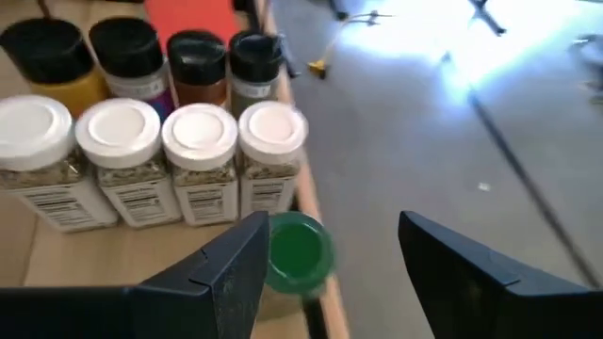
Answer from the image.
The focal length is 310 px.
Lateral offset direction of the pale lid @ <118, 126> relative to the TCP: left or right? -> left
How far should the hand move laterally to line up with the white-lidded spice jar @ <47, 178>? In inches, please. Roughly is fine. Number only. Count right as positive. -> -6
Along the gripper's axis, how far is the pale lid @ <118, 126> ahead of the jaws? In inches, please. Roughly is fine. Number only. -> 3
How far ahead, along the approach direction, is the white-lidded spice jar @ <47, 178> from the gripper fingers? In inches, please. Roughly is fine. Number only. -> 3
